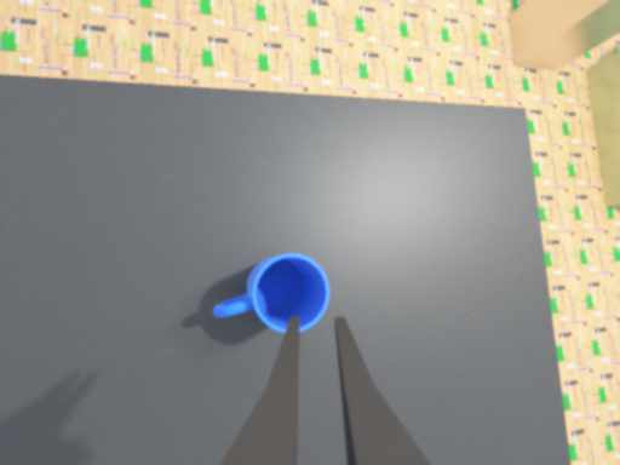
How far laterally do the gripper fingers have to travel to be aligned with the mug located at x=282, y=292? Reply in plain English.
=> My estimate is 3.2 centimeters left.
What advance is still needed to bring the fingertips level with the mug located at x=282, y=292? Reply in plain English.
=> 22.2 centimeters more.
How much do the fingers need to go left or right to get in line with the point at x=122, y=188? Reply in plain English.
=> Maybe 20.1 centimeters left.
Where does the point at x=75, y=283 sit laterally compared with the fingertips? Reply in plain English.
=> Close to 23.8 centimeters left.
Side of the point at x=229, y=184 with respect to the end effector: left or right? Reply in plain English.
=> Hmm, left.
Tell me how much farther the gripper must advance to line up with the point at x=122, y=188. Reply in plain English.
=> 24.8 centimeters from the fingertips.
What's the depth of the point at x=75, y=283 in this frame? Reply in plain English.
=> I'd estimate 34.0 centimeters.
